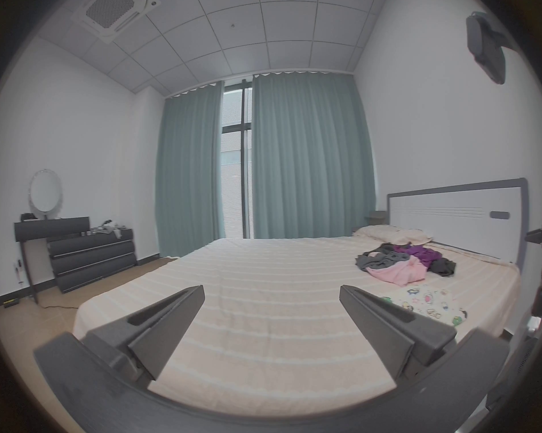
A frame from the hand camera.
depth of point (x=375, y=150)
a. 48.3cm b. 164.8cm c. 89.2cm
b. 164.8cm
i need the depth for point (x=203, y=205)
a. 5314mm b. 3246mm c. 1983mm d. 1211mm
c. 1983mm
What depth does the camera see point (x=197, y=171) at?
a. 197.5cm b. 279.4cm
a. 197.5cm
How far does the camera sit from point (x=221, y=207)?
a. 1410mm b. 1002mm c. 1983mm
c. 1983mm
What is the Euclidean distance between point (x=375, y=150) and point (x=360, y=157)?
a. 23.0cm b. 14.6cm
a. 23.0cm
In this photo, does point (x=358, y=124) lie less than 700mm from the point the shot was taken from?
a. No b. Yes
a. No
